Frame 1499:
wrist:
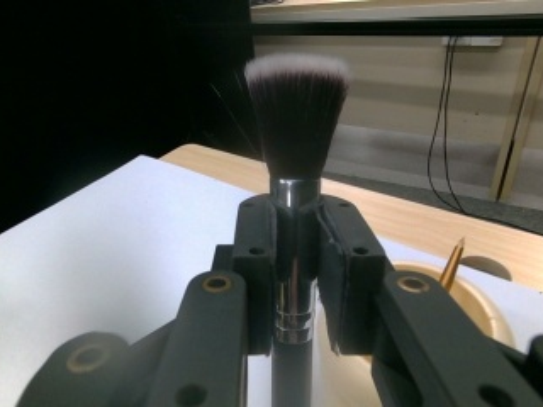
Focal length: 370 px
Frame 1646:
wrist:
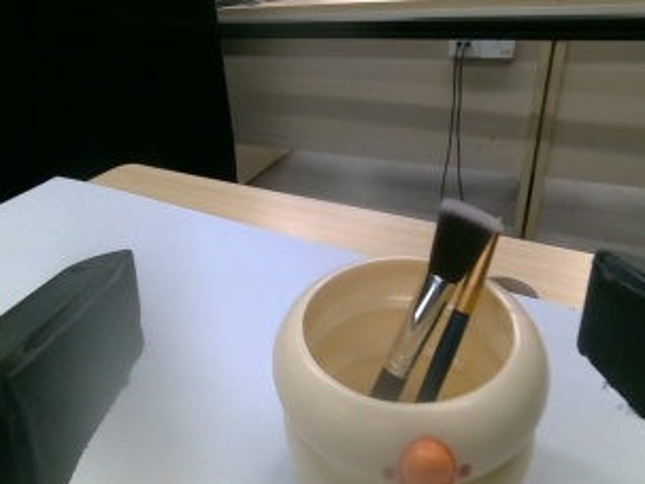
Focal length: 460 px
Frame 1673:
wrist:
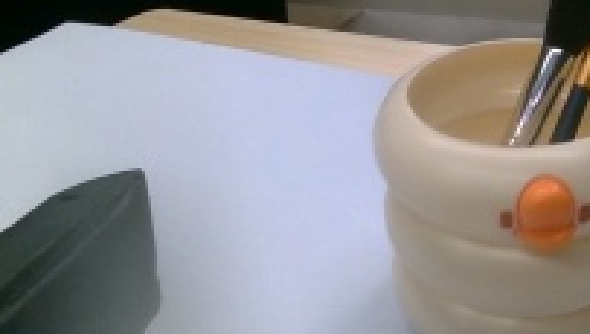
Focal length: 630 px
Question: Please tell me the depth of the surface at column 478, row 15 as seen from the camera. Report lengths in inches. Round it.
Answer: roughly 61 inches

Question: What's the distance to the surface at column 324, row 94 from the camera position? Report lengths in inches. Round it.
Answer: roughly 17 inches

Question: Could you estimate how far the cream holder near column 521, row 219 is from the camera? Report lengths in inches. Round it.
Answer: roughly 7 inches

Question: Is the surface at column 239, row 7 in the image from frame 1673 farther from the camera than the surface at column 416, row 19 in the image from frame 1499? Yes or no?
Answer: yes

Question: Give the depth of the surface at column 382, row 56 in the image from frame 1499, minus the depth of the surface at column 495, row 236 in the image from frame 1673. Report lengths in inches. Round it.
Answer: 47 inches

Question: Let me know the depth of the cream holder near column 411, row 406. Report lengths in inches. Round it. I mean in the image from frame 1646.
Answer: roughly 6 inches

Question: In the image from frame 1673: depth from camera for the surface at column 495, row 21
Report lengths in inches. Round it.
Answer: roughly 60 inches

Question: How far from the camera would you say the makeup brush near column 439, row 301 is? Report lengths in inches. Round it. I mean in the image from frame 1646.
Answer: roughly 7 inches

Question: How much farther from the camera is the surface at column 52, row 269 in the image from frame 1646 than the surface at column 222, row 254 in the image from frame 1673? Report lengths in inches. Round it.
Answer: 3 inches

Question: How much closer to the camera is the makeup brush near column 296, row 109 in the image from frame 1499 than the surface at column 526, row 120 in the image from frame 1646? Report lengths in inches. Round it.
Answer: 49 inches

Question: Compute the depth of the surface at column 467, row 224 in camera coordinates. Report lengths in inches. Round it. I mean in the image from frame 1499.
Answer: roughly 17 inches

